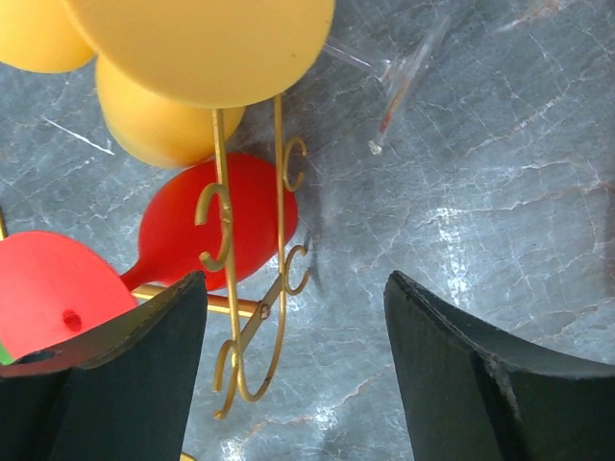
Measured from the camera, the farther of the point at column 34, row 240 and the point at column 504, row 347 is the point at column 34, row 240.
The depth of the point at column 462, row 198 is 262mm.
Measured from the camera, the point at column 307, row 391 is 343mm away.
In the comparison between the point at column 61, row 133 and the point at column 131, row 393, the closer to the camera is the point at column 131, row 393.
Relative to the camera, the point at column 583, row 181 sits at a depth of 242mm.
